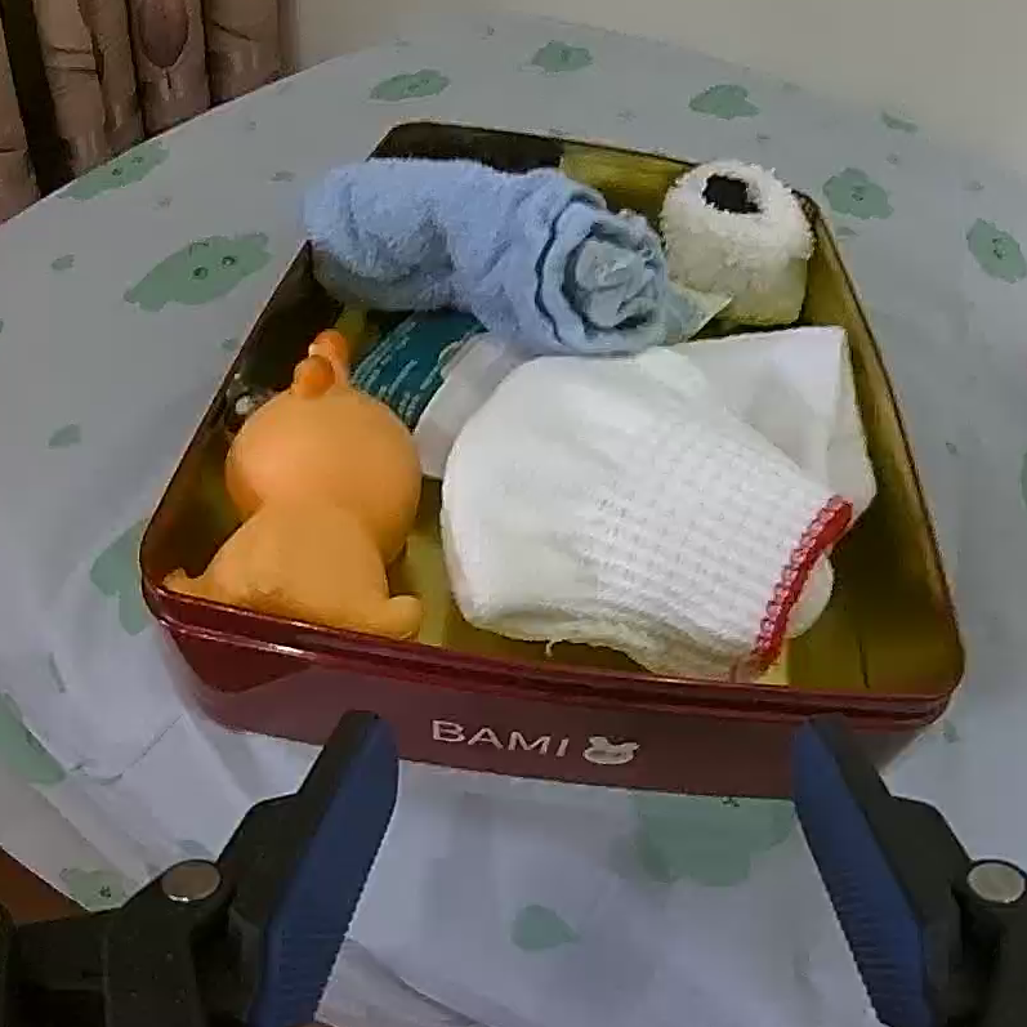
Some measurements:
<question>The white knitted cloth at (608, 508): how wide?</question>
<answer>8.8 centimeters.</answer>
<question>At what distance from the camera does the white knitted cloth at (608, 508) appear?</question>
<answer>17.7 centimeters.</answer>
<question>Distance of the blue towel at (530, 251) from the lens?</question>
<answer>19.1 centimeters.</answer>
